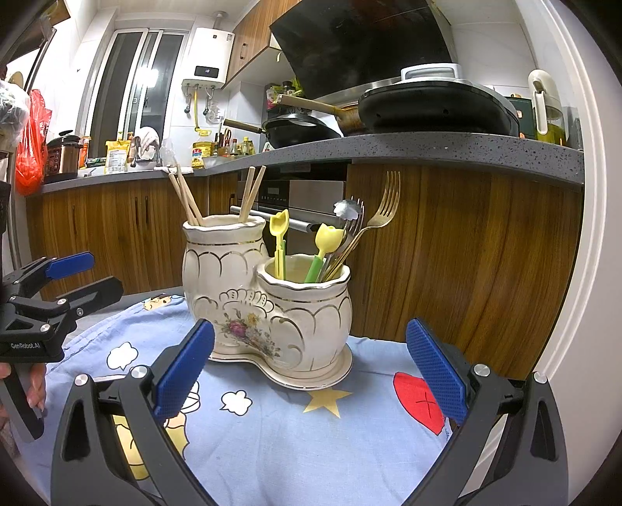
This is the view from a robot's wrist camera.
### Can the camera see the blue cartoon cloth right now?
Yes.

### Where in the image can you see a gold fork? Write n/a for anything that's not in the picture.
(x=383, y=212)

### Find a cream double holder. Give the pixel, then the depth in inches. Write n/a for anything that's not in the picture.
(x=268, y=304), 7.3 inches

